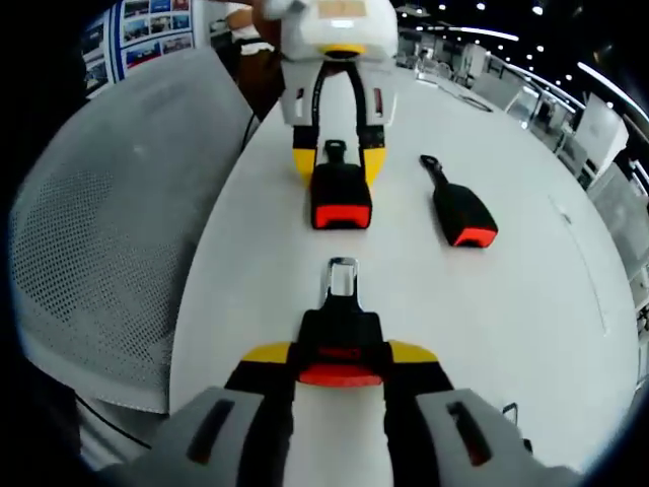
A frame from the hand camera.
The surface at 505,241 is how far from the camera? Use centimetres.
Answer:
18.3
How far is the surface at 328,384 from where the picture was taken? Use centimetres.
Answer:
10.2
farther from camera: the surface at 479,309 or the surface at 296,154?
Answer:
surface at 296,154
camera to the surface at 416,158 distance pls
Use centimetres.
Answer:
26.0
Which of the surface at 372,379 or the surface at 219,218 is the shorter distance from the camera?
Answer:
surface at 372,379
